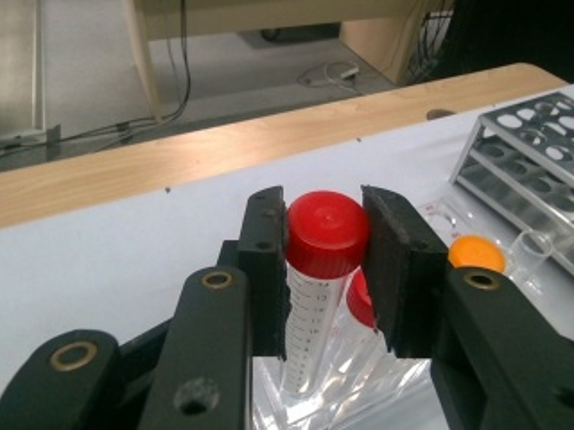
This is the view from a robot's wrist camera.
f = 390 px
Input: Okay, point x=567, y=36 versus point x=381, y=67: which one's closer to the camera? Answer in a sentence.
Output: Point x=567, y=36 is the nearer one.
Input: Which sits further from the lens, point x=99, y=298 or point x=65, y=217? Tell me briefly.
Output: point x=65, y=217
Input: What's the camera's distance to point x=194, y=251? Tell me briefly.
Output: Maybe 295mm.
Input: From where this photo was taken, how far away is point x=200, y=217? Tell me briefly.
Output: Around 319mm.
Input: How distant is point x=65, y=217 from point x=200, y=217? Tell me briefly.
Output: Close to 106mm.
